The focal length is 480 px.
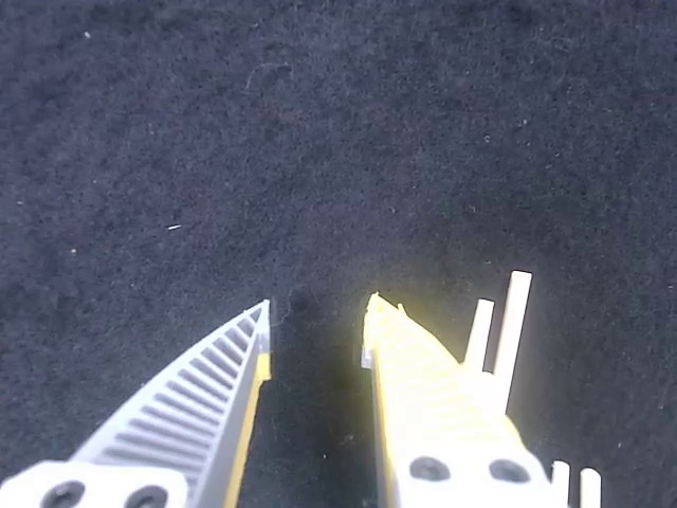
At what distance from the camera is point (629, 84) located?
0.152 metres

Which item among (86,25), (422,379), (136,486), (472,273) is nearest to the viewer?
(136,486)

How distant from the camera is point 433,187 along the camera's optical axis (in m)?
0.142

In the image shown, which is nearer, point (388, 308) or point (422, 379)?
point (422, 379)

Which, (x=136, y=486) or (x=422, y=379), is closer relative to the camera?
(x=136, y=486)

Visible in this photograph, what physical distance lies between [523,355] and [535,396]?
0.014m

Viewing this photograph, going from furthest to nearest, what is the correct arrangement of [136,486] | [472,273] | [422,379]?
[472,273] → [422,379] → [136,486]

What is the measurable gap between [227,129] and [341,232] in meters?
0.042

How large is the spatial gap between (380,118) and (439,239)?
40mm

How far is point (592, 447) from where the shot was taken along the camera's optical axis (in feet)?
0.509

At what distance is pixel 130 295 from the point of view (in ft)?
0.427

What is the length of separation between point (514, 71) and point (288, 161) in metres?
0.074

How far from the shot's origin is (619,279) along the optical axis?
15.5cm

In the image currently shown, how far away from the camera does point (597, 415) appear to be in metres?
0.155

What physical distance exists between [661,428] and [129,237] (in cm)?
17.8

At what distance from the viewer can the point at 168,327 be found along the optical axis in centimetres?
13.2

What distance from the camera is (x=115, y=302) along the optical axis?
5.09 inches

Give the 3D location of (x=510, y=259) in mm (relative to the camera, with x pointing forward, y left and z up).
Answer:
(148, -56, -4)

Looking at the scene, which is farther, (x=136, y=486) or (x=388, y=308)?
(x=388, y=308)

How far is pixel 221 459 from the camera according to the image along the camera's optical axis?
8.1cm

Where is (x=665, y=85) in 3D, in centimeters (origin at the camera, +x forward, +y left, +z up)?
(15.5, -10.9, 5.2)

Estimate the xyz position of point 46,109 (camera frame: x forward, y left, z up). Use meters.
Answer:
(0.124, 0.072, 0.036)

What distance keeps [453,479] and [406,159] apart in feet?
0.302
